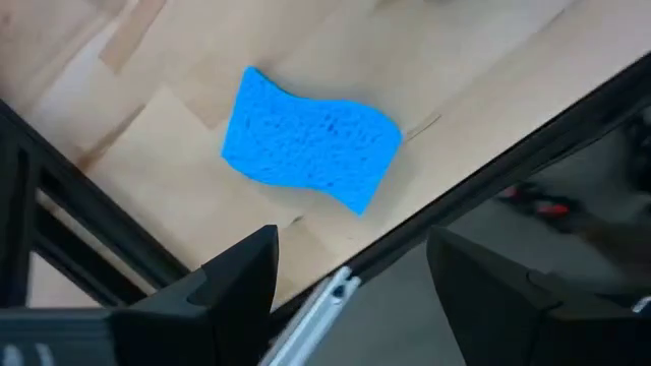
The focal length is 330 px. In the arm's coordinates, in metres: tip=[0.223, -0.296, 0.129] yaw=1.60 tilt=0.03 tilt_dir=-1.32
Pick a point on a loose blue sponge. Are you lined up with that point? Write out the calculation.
Loose blue sponge: pixel (309, 141)
Going straight down, the gripper lands at: (348, 154)
Offset right in the picture ≈ -0.026 m
Offset up in the picture ≈ 0.008 m
Picture right, in the arm's axes = (cos(yaw), sin(yaw)) = (cos(1.60), sin(1.60)) = (-0.029, 1.000)
Picture up, in the arm's axes = (-sin(yaw), cos(yaw)) = (-1.000, -0.029)
Move = offset right × picture right + offset up × picture up = -0.026 × (-0.029, 1.000) + 0.008 × (-1.000, -0.029) = (-0.007, -0.026) m
New position = tip + move = (0.223, -0.296) + (-0.007, -0.026) = (0.216, -0.322) m
Distance to move = √((-0.007)² + (-0.026)²) = 0.027 m
Lined up (within 0.02 m)? 0.027 ≥ 0.02, so no
